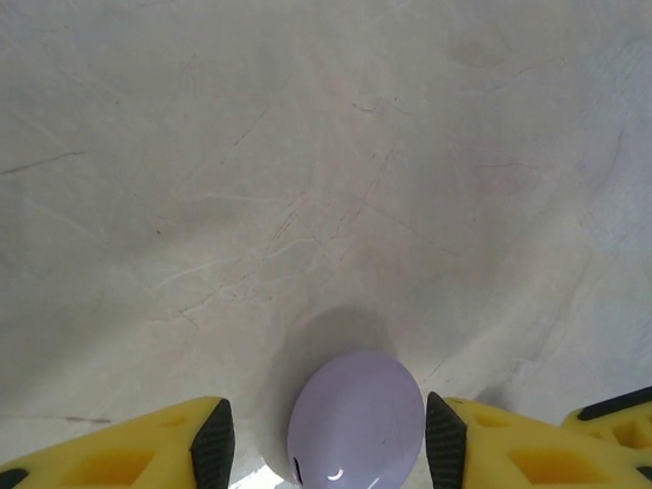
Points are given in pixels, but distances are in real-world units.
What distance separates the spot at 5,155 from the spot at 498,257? The distance from the spot at 5,155 to the spot at 498,257 is 19.1 cm.
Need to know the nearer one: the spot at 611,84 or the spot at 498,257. Depth-wise, of the spot at 611,84 and the spot at 498,257, the nearer is the spot at 498,257.
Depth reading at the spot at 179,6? The scene depth at the spot at 179,6 is 11.7 cm.
